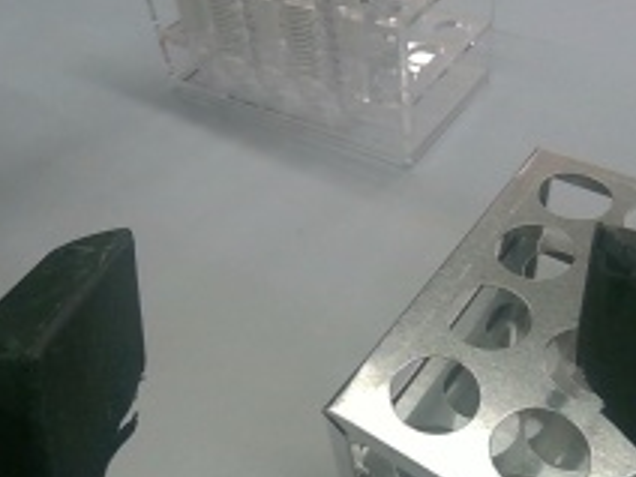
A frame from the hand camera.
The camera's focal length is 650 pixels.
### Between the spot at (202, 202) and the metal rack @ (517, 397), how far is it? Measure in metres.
Approximately 0.199m.

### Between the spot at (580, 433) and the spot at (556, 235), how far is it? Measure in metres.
Approximately 0.055m.

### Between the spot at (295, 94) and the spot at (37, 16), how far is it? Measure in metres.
Approximately 0.239m.

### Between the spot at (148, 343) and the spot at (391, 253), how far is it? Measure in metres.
Approximately 0.102m.

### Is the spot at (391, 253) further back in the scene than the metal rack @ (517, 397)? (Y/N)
Y

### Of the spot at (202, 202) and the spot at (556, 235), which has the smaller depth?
It's the spot at (556, 235).

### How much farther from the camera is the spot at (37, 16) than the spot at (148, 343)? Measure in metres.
The spot at (37, 16) is 0.208m farther back.

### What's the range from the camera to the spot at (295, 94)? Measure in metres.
0.323m, roughly.

